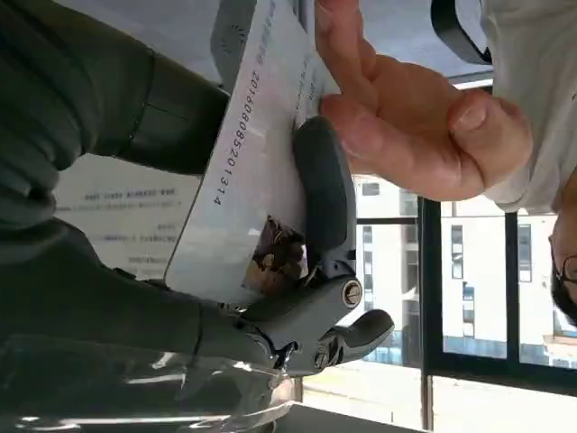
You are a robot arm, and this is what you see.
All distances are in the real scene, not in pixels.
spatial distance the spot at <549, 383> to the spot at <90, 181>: 14.5 feet
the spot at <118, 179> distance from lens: 12.3 feet
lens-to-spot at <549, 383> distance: 9.2 feet
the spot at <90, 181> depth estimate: 13.1 feet
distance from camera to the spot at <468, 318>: 10.6 feet
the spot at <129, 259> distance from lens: 11.8 feet
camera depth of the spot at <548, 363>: 9.4 feet
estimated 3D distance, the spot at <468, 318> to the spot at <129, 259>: 10.0 feet
